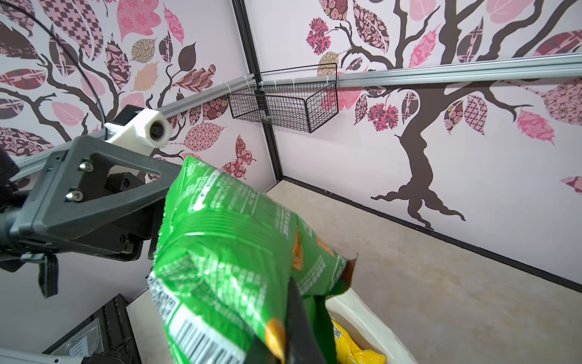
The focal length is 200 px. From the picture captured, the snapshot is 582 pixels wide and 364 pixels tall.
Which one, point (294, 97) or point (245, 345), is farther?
point (294, 97)

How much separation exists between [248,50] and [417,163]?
68.2cm

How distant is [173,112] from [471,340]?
0.89 metres

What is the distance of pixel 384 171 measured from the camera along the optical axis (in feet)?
2.17

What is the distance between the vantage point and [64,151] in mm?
147

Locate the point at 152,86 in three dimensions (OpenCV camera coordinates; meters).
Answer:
(-0.387, -0.238, 0.603)

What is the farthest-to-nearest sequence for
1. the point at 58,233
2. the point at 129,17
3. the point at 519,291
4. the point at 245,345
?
the point at 129,17 → the point at 519,291 → the point at 58,233 → the point at 245,345

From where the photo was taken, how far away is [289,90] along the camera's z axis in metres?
0.74

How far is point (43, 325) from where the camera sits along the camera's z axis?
0.55m

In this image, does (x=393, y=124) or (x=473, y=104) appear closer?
(x=473, y=104)

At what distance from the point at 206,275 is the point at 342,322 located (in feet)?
1.36

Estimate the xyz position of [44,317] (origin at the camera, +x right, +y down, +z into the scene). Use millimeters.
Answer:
(-638, 365, 544)

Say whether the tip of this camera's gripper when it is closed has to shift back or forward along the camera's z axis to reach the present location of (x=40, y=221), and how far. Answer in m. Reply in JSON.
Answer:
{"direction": "forward", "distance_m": 0.025}

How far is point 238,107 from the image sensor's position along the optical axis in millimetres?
795

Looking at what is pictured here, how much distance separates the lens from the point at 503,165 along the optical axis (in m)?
0.46

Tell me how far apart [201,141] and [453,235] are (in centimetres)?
85.3

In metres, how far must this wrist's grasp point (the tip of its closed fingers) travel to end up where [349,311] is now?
0.34

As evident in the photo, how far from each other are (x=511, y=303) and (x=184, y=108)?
943mm

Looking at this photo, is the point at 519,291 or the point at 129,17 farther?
the point at 129,17

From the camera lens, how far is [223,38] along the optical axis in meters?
0.71

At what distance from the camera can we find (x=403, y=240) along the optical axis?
0.60 metres

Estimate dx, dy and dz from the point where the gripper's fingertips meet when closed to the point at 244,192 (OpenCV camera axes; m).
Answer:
(-0.017, -0.042, 0.000)

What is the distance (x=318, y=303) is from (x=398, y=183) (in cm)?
65.8

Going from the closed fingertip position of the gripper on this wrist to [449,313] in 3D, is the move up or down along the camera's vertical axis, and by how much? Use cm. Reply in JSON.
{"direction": "down", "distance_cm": 23.3}

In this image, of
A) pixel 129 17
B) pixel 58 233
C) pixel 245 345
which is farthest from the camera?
pixel 129 17

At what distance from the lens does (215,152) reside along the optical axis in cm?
79.0

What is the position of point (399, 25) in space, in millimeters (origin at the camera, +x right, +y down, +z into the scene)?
(266, -312, 461)
